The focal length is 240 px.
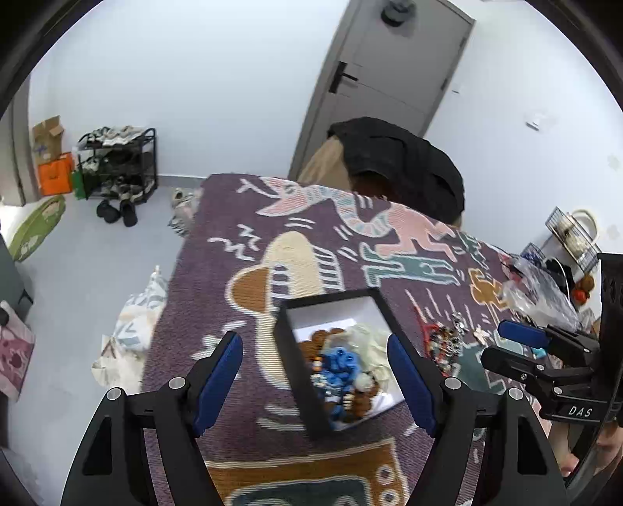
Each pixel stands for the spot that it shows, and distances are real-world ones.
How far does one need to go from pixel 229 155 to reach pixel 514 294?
68.28 inches

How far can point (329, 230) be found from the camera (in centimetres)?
39.1

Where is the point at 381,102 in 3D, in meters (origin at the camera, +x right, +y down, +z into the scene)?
(0.463, -1.151, 1.294)

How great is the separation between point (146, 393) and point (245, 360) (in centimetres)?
14.6

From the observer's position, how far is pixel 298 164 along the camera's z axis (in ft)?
5.261

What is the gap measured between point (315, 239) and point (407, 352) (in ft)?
0.927

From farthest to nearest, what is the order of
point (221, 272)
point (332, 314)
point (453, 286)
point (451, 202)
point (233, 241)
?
point (451, 202)
point (453, 286)
point (233, 241)
point (221, 272)
point (332, 314)

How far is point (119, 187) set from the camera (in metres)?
1.179

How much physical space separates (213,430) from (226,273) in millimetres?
172

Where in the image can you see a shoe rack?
(118, 164)

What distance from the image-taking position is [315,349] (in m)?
0.215

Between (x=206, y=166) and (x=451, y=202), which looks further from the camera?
(x=206, y=166)

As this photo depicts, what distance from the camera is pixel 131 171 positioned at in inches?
45.29

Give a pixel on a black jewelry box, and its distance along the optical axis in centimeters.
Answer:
(334, 362), 20.7 centimeters

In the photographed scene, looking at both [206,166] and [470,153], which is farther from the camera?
[206,166]

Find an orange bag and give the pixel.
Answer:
[54, 173]

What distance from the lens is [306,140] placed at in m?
1.474

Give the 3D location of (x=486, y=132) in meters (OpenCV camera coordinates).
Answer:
(0.997, -0.796, 0.942)

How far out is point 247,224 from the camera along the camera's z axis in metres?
0.339

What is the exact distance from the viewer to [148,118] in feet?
3.585
